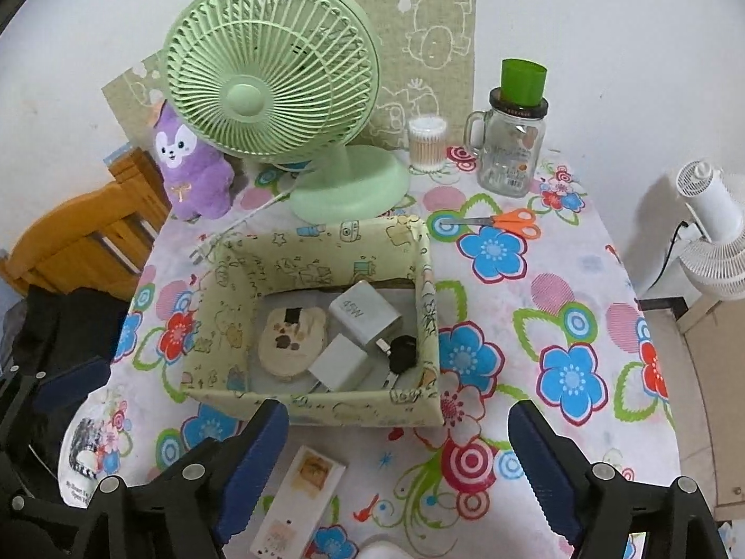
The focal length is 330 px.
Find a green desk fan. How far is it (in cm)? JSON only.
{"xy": [273, 99], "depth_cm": 20.9}
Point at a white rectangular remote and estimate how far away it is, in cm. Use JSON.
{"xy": [300, 509], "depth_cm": 23.3}
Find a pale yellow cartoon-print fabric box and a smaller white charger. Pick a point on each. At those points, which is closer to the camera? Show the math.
Pale yellow cartoon-print fabric box: at (316, 411), depth ≈ 21.2 cm
Smaller white charger: at (340, 366), depth ≈ 27.8 cm
Comparison: 21.2 < 27.8
Closer to the camera: pale yellow cartoon-print fabric box
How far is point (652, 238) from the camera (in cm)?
67.2
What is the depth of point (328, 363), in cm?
28.2
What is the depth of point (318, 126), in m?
0.246
